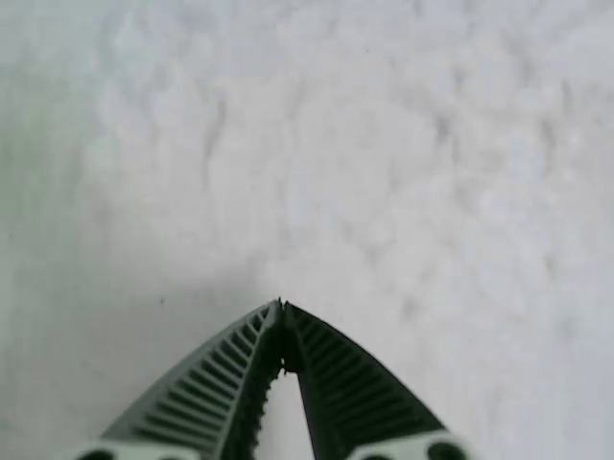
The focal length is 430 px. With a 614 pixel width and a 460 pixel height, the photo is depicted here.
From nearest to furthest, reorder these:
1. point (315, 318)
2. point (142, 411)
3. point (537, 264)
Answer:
1. point (142, 411)
2. point (315, 318)
3. point (537, 264)

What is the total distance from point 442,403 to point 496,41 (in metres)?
0.126

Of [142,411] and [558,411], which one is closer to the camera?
[142,411]

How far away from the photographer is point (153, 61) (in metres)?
0.156

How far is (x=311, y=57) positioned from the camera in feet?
0.511

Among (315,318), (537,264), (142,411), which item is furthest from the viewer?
(537,264)

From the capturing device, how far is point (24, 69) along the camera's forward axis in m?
0.156

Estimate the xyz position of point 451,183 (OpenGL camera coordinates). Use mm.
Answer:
(48, 16, -147)

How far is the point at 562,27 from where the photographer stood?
158mm

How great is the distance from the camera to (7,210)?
0.478ft

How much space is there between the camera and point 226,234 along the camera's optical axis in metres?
0.143

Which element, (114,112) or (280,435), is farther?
(114,112)

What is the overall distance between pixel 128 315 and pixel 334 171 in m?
0.082

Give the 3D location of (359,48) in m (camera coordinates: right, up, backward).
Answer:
(0.018, 0.066, -0.156)

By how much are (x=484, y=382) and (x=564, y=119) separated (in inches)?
3.69

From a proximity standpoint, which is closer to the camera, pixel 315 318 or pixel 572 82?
pixel 315 318

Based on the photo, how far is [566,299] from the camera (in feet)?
0.455

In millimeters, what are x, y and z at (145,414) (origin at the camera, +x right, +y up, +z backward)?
(-32, -36, -84)

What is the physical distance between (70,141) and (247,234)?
70 millimetres

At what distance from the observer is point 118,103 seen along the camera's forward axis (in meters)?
0.153

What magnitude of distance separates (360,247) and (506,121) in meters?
0.068

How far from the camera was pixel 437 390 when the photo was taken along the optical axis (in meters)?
0.134
